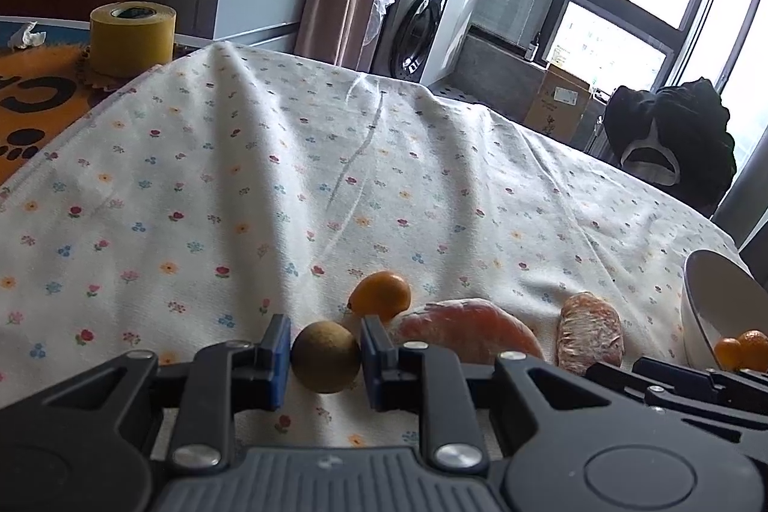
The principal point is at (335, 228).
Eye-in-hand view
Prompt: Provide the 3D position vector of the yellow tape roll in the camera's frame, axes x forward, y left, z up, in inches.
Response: (13.0, 6.6, 6.1)

